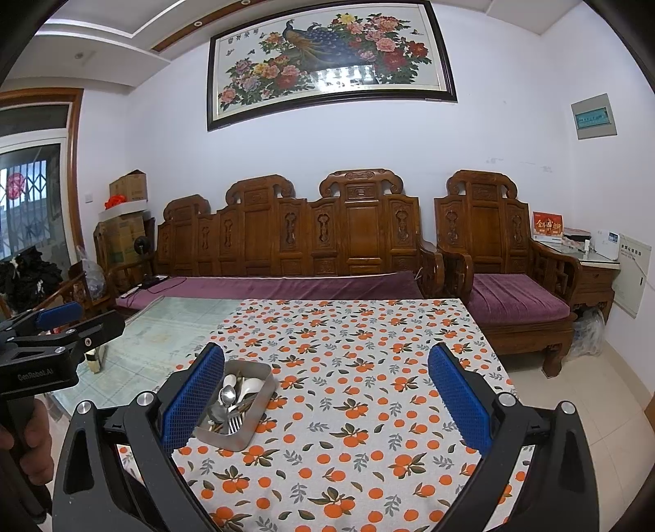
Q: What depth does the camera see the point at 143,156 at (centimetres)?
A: approximately 176.9 cm
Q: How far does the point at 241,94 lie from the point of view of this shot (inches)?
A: approximately 57.0 in
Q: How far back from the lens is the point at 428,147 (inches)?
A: approximately 53.4 in
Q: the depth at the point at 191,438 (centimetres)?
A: approximately 36.2 cm
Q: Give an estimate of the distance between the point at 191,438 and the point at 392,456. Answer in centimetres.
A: approximately 37.2 cm
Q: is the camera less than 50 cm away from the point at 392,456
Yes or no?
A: yes
